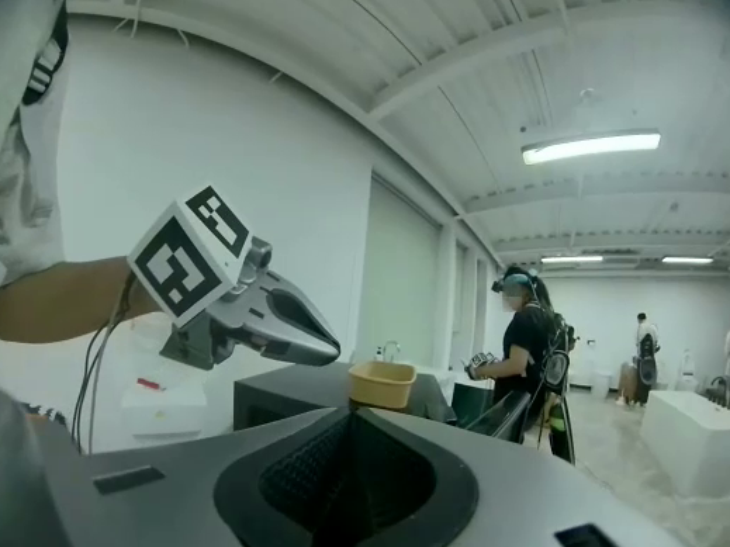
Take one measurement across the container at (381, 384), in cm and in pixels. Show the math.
Real span ≈ 9.5 cm
Edges: (350, 380), (410, 388)
Span in the image = sqrt((410 - 350)^2 + (388 - 380)^2) = 61 px
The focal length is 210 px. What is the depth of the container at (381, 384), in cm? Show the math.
Depth = focal length * real span / span in the image = 210 * 9.5 / 61 = 32.7 cm
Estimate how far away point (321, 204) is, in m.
1.262
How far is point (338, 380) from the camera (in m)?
0.432
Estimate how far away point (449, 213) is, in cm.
245.4
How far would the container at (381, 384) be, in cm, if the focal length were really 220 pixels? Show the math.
Depth = focal length * real span / span in the image = 220 * 9.5 / 61 = 34.3 cm
